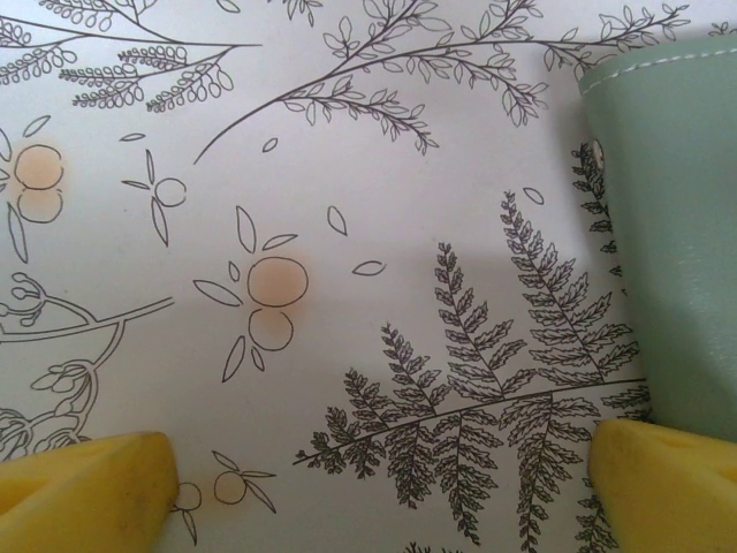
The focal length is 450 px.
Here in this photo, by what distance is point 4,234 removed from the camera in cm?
9.5

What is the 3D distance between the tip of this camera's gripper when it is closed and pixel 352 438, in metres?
0.006

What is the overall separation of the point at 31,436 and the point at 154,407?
1.03 inches

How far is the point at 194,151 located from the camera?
0.319ft

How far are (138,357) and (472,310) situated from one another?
0.071m

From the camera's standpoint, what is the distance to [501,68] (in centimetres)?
9.9

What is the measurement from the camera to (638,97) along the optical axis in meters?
0.083

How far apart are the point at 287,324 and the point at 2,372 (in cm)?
6.1

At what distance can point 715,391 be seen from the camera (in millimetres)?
80

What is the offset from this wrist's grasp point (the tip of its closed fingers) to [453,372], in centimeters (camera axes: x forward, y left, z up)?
(0.0, -1.5, 1.4)

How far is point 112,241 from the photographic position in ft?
0.313

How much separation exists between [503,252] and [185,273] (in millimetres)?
68

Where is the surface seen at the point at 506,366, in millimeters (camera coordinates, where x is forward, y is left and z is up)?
(94, -28, -19)

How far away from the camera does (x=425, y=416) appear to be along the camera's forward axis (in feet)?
0.305

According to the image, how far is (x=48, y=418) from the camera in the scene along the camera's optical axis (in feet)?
0.303

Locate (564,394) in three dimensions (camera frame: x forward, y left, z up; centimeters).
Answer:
(9.4, -4.0, -2.5)

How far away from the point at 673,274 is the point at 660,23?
61 mm

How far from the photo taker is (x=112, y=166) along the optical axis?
0.318 ft

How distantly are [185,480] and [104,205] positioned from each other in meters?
0.061

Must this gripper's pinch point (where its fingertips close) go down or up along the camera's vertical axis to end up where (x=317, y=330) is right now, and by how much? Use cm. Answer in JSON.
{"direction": "up", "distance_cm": 2.3}

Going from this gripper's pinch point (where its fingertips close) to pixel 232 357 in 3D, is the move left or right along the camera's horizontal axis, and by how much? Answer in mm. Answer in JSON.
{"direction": "left", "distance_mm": 31}

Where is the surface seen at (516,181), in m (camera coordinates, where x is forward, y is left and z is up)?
(0.097, -0.031, 0.021)
